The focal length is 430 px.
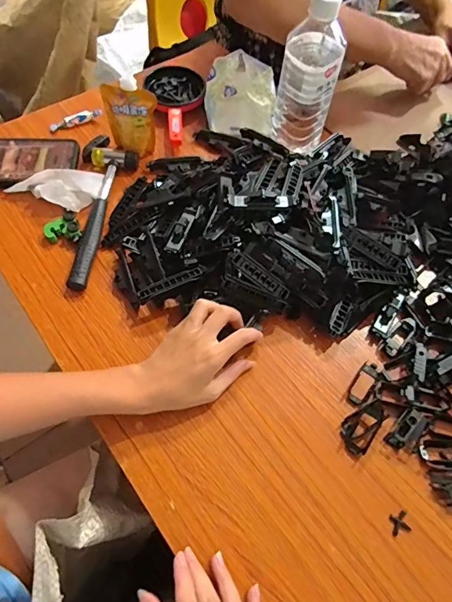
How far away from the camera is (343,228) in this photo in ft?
1.666

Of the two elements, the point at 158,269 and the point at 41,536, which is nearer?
the point at 41,536

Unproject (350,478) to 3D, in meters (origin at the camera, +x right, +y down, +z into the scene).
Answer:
(0.120, 0.170, 0.417)

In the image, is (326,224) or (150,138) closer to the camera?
(326,224)

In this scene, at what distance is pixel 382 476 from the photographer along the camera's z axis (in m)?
0.421

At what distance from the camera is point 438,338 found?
483 mm

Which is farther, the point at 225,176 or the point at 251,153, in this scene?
the point at 251,153

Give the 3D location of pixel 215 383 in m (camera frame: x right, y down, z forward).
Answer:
(-0.011, 0.082, 0.430)

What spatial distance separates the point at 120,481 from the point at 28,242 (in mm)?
304

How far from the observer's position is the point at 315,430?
0.438 metres

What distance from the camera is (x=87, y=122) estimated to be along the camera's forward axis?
25.10 inches

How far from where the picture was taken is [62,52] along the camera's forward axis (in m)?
1.147

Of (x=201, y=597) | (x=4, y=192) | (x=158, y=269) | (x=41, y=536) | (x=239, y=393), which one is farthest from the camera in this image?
(x=4, y=192)

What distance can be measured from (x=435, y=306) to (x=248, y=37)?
601 mm

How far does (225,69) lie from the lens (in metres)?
0.627

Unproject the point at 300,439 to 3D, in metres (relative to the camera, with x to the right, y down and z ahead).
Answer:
(0.074, 0.138, 0.432)

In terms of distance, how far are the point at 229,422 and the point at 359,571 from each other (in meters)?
0.169

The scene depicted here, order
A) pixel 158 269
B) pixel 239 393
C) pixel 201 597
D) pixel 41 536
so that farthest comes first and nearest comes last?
1. pixel 158 269
2. pixel 239 393
3. pixel 41 536
4. pixel 201 597

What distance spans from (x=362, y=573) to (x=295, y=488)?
0.281 ft

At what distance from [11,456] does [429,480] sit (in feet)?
2.973

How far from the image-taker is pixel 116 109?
561 millimetres

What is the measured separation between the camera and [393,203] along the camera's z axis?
58.1 cm

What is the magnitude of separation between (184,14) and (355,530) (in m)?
1.155
